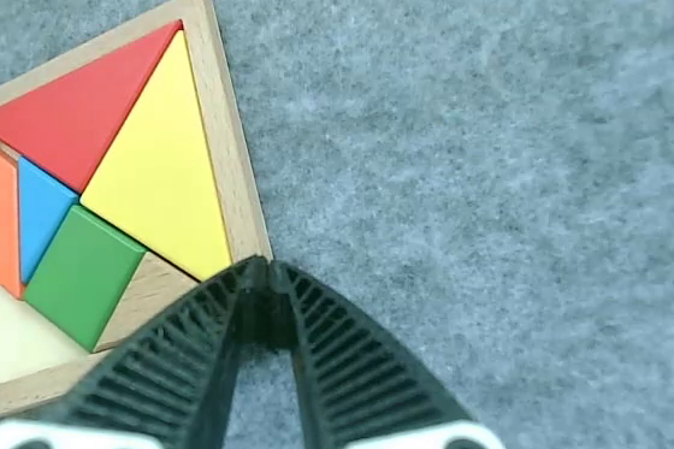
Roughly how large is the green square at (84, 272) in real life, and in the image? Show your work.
Physical size: about 3.4 cm
Opposite edges: (55, 325), (111, 226)
Size in pixels = sqrt((111 - 55)^2 + (325 - 226)^2) = 114 px
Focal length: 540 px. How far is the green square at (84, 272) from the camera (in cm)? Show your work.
Distance = focal length * physical size / size in pixels = 540 * 3.4 / 114 = 16.1 cm
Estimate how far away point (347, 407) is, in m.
0.08
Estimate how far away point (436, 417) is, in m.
0.08
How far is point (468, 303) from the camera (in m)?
0.14
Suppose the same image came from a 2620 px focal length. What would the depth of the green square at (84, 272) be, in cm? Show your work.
Distance = focal length * physical size / size in pixels = 2620 * 3.4 / 114 = 78.1 cm
